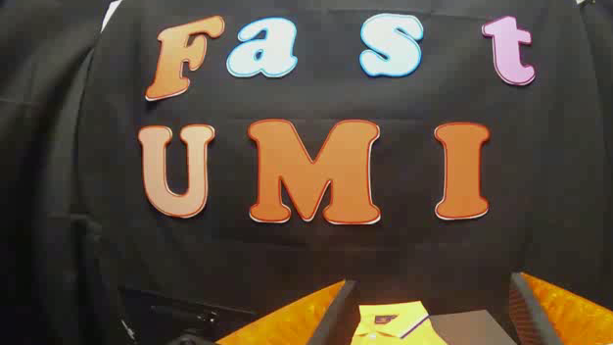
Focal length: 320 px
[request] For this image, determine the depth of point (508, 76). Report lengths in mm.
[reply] The distance between the lens and point (508, 76) is 869 millimetres.
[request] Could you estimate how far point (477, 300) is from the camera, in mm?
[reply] Point (477, 300) is at a depth of 852 millimetres.
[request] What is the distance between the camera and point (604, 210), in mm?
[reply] As far as I can tell, point (604, 210) is 779 millimetres from the camera.
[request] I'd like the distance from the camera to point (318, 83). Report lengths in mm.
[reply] The camera is separated from point (318, 83) by 963 millimetres.
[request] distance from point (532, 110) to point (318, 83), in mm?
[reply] A string stretched from point (532, 110) to point (318, 83) would measure 716 millimetres.
